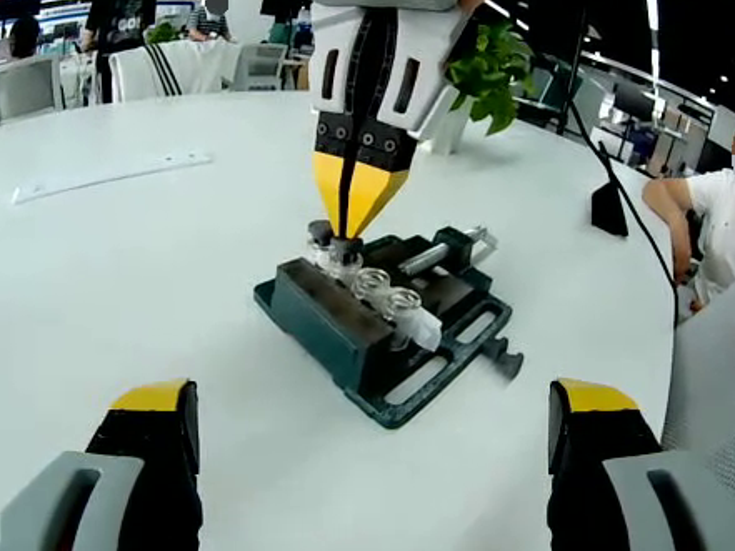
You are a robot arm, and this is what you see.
measured depth of the point at x=445, y=94 = 0.141 m.
the point at x=127, y=360 camera depth = 0.176 m.
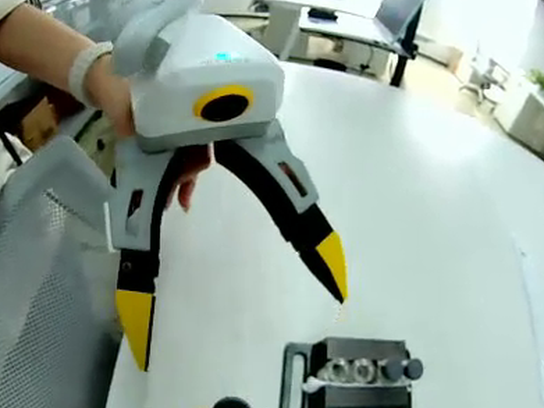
measured depth of the point at x=305, y=300 = 0.297 m.
the point at x=383, y=142 camera depth = 0.520 m.
